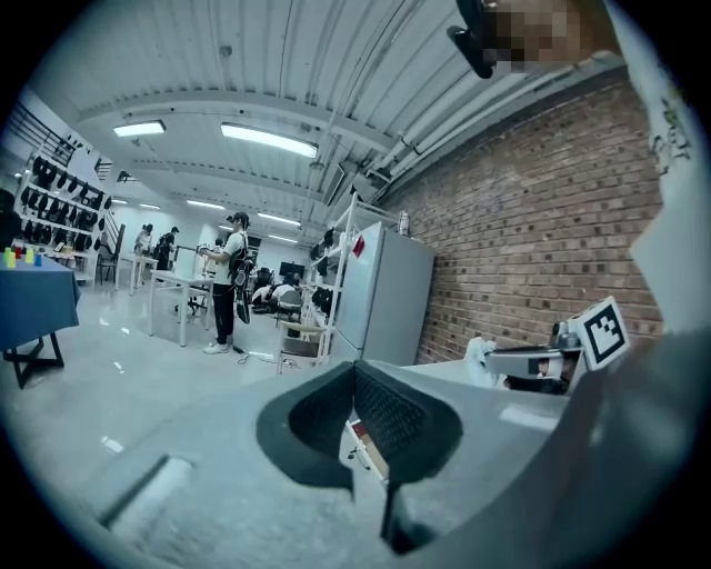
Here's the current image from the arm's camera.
Input: Which one is less deep in the scene, the surface at (429, 205) or the surface at (493, 299)?
Output: the surface at (493, 299)
Input: Could you estimate how far the surface at (350, 177) is from the camera?
Output: around 2.20 m
Input: I wonder if the surface at (321, 126) is further away from the camera than the surface at (454, 229). True or false?
Output: true
